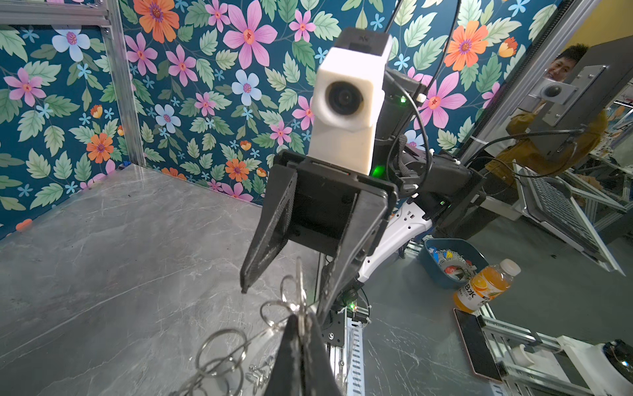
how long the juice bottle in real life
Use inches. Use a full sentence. The estimated length of the juice bottle is 7.8 inches.
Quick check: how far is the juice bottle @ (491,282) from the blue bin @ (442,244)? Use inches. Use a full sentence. The blue bin @ (442,244) lies at a distance from the juice bottle @ (491,282) of about 8.4 inches.
